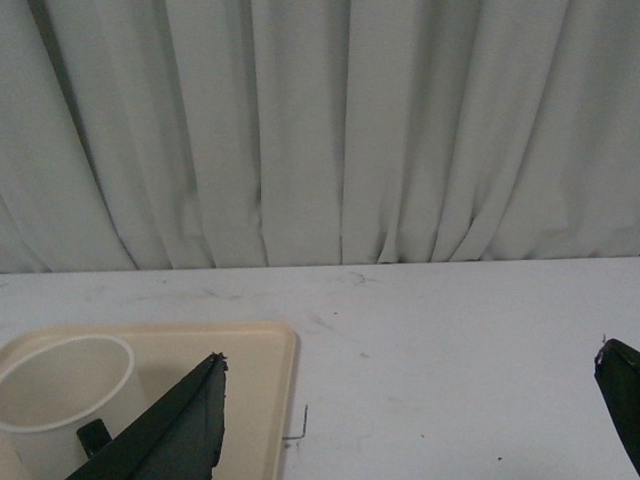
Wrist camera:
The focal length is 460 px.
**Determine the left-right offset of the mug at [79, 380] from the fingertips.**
Left: 23.5 cm.

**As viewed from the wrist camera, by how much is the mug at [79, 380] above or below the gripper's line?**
Down: 20.4 cm.

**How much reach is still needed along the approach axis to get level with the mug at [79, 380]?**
19.1 cm.

